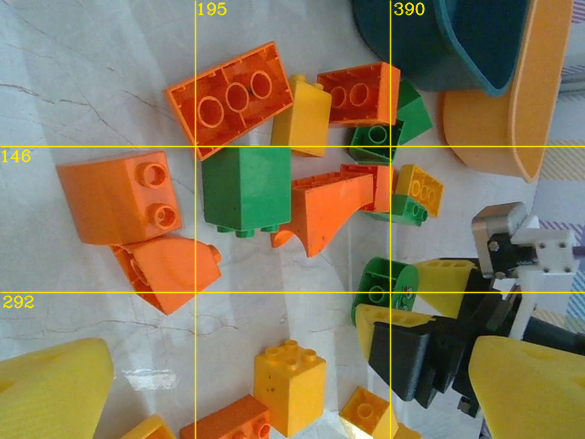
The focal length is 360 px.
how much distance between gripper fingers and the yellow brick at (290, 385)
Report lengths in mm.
123
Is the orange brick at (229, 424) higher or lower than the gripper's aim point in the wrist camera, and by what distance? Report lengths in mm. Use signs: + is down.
116
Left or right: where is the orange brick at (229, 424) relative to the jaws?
left
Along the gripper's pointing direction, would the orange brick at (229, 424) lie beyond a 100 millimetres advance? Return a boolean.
False
